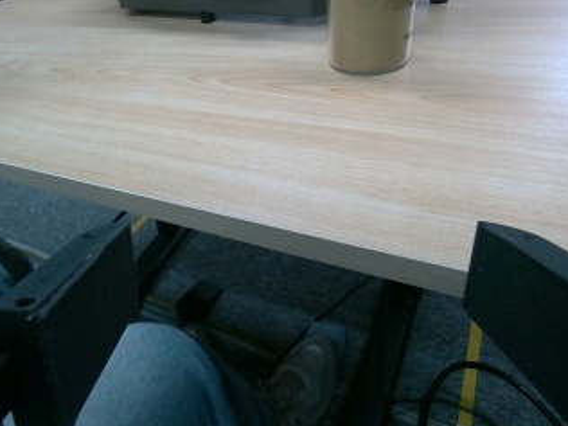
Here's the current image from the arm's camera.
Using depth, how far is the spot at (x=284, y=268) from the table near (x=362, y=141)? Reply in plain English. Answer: Roughly 0.689 meters.
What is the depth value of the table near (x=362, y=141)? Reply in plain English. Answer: Estimated at 0.218 meters.
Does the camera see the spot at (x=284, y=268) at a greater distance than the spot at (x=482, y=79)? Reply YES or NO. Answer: YES
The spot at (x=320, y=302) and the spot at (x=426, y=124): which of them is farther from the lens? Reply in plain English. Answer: The more distant is the spot at (x=320, y=302).
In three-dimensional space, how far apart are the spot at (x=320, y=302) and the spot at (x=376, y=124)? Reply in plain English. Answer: About 0.634 meters apart.
